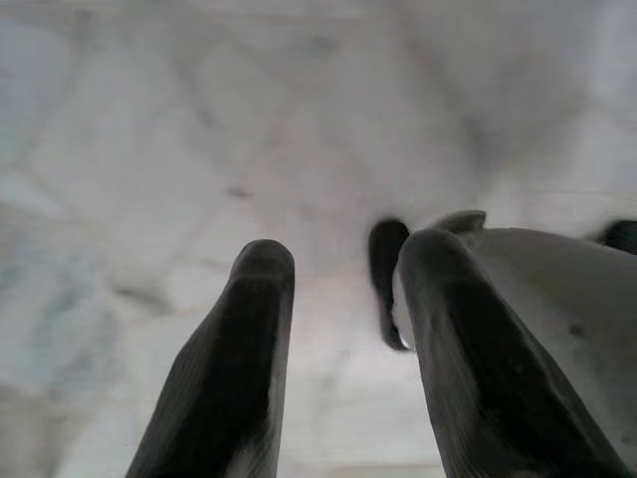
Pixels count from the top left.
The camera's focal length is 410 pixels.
Prompt: Which is the more distant of pixel (24, 275) and pixel (254, 258)?
a: pixel (254, 258) b: pixel (24, 275)
Response: b

Prompt: If I'm looking through this camera, how far away is pixel (54, 164)?
a: 151.2 inches b: 48.6 inches c: 27.6 inches d: 85.7 inches
Response: c

Prompt: Can you measure pixel (65, 439) to pixel (254, 258)?
a: 16.3 inches b: 7.7 inches c: 3.7 inches d: 34.5 inches
Response: d

Prompt: What's the spatial distance between pixel (95, 414) and pixel (37, 290)?
a: 51.5 inches b: 29.4 inches c: 9.6 inches d: 16.8 inches
Response: c

Prompt: what is distance of pixel (31, 238) to the camera
a: 10.8 inches b: 27.8 inches c: 6.7 inches d: 17.3 inches
Response: b

Prompt: Depth to pixel (37, 290), please.
a: 28.0 inches b: 48.5 inches c: 145.4 inches d: 83.9 inches
Response: a

